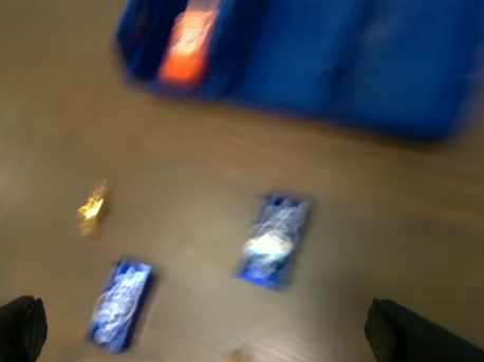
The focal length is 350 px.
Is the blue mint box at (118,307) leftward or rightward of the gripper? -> left
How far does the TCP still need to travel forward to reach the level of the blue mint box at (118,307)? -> 0.155 metres
